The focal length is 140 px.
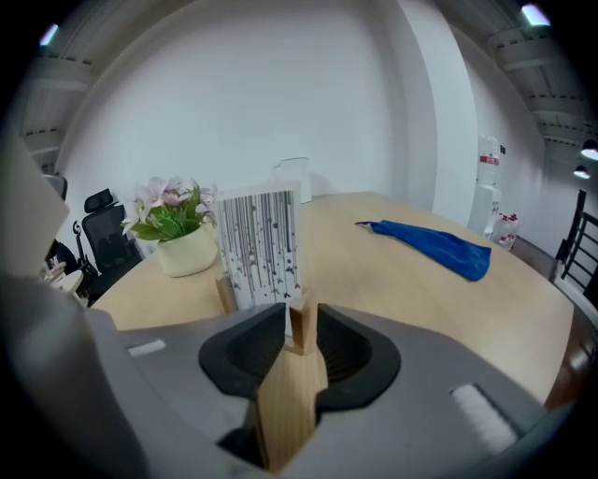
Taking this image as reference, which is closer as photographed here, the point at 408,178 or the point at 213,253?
the point at 213,253

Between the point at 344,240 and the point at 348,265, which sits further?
the point at 344,240

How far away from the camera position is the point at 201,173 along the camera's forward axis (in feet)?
2.521

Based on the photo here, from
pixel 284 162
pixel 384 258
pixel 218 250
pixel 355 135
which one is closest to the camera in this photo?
pixel 384 258

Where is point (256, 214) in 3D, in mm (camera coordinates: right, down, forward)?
(-36, -17, 109)

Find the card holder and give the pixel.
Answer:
(304, 323)

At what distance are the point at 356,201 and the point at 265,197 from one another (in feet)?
1.955

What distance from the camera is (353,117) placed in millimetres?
661

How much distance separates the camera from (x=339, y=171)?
0.802 meters

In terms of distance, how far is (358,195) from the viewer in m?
0.728

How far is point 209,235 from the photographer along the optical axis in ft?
0.880

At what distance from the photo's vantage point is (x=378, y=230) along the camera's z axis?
0.309 m

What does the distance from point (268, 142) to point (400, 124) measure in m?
0.853

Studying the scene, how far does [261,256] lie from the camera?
0.111m

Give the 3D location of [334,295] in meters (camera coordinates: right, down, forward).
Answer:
(0.043, 0.077, 0.172)

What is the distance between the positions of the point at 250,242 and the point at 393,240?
0.939ft

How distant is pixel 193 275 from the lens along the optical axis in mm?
230

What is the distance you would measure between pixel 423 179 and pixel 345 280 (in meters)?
0.938
